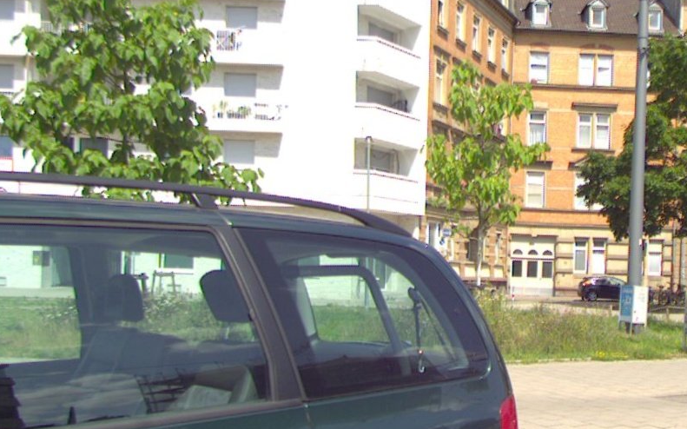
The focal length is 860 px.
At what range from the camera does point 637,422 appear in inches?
342

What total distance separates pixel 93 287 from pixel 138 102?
32.7ft

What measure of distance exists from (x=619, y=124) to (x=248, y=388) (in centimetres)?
5144

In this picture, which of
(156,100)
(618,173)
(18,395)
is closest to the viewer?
(18,395)

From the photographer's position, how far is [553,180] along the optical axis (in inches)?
2050

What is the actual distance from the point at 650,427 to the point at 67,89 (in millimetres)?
9261

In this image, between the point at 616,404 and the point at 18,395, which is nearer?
the point at 18,395

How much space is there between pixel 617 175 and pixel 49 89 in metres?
27.5

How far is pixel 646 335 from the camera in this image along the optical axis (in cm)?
1908

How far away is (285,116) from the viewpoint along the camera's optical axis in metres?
37.8

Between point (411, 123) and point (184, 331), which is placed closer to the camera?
point (184, 331)

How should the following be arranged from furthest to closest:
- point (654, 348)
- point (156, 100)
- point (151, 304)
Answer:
point (654, 348)
point (156, 100)
point (151, 304)

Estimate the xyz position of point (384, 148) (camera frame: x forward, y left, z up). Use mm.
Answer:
(40229, -1986, 2910)

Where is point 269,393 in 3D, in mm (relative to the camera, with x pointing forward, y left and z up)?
(4171, 350, -838)

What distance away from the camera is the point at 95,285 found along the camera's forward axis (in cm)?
376

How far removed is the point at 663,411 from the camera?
9.47m

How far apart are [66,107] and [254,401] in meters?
10.3

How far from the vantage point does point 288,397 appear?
4214 mm

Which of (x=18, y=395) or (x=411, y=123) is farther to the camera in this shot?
(x=411, y=123)

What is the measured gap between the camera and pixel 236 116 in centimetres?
3735

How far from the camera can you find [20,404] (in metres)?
3.68

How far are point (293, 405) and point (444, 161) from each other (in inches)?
500

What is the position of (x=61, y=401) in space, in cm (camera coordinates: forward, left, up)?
(360, 115, -74)
